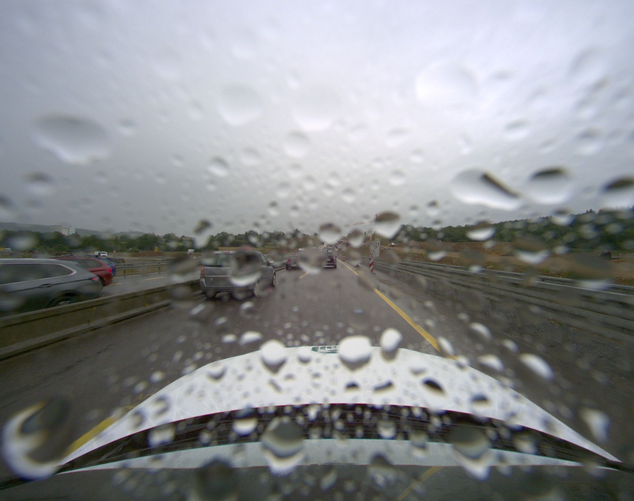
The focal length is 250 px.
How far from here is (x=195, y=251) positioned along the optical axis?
25.4 ft

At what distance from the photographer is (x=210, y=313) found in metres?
7.35

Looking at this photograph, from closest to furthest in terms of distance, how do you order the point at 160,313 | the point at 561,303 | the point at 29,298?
the point at 561,303
the point at 29,298
the point at 160,313

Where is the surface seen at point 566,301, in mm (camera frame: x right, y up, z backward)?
(4044, -810, -3895)

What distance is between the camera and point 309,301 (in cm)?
777

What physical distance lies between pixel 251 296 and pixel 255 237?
191 centimetres

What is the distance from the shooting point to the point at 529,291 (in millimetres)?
4691

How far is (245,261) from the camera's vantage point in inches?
303

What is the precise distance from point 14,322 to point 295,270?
721 inches

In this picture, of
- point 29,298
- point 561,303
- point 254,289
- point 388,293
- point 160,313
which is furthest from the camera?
point 388,293

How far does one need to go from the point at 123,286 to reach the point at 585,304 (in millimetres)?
9337

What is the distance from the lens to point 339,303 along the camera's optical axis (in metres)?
7.35

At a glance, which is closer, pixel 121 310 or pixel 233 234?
pixel 121 310

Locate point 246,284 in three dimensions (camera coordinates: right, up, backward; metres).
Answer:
(-2.12, -1.01, -7.68)

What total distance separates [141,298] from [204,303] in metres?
1.51

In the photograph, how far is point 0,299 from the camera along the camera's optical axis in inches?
153

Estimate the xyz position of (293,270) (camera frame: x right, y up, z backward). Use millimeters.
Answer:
(-2037, -1767, -22457)

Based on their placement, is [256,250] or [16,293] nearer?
[16,293]

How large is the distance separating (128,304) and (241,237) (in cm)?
315

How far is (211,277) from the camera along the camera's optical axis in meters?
7.57

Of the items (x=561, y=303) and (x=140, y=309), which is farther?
(x=140, y=309)

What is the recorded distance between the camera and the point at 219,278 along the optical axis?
24.8 ft

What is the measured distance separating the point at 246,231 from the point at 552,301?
24.3 feet
